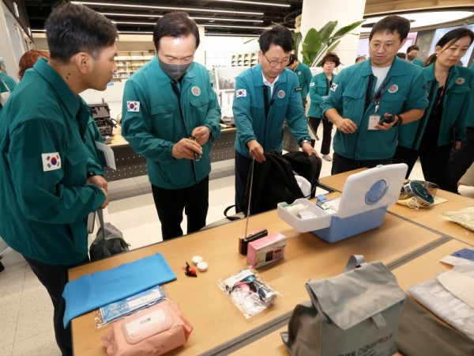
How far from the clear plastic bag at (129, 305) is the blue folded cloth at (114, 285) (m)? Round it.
Measured in 3D, the distance from the blue folded cloth at (114, 285) to the clear plastic bag at (129, 305) is 0.10 meters.

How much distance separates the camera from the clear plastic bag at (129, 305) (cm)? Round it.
From the viewpoint of this photo, the clear plastic bag at (129, 305) is 91 centimeters away.

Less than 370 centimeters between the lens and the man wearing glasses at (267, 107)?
yep

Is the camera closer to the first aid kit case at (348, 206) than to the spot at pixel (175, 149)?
yep

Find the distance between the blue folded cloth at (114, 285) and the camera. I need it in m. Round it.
Measured from the camera, the blue folded cloth at (114, 285) is 0.97 meters away.

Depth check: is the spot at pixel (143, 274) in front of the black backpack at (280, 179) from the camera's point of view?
yep

